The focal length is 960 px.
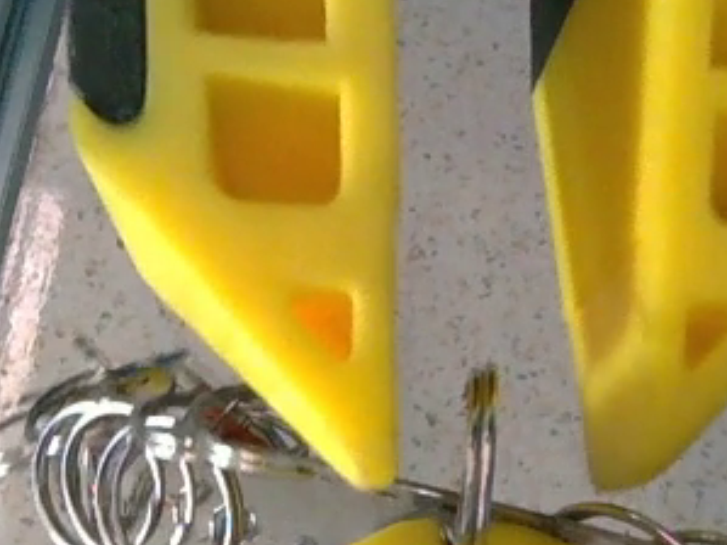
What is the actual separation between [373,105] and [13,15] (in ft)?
0.987

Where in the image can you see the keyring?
[477,444]

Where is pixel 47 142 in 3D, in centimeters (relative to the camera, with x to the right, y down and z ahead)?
(-10.4, -4.3, 32.2)

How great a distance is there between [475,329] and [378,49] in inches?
9.06

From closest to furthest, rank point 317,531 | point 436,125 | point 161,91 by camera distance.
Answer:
point 161,91 < point 317,531 < point 436,125

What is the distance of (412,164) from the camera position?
1.055 ft

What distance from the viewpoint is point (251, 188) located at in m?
0.084

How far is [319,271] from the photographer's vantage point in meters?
0.076

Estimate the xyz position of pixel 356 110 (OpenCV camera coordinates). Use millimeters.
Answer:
(0, -13, 76)

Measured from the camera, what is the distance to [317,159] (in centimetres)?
8.1

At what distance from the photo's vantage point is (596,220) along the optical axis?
3.75 inches

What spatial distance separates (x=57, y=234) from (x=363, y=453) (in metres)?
0.252

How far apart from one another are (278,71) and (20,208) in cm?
25.8

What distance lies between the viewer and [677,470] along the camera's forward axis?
0.287m

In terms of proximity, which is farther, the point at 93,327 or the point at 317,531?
the point at 93,327

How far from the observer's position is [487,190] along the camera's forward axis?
31.9 cm

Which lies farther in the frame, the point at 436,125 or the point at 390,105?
the point at 436,125

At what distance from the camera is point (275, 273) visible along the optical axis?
76 mm
